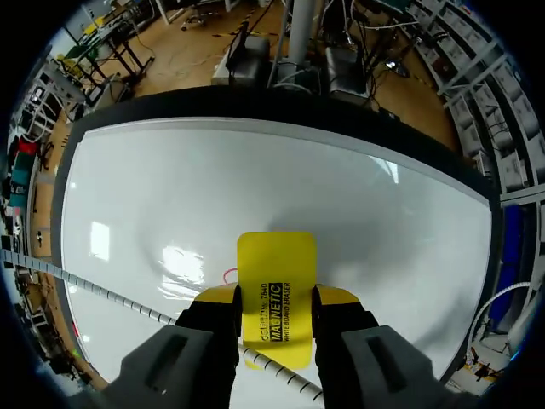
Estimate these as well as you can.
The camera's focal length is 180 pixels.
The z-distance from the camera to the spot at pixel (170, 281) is 14.9 centimetres.
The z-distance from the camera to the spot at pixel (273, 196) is 16.2 centimetres.
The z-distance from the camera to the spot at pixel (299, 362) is 8.6 centimetres.
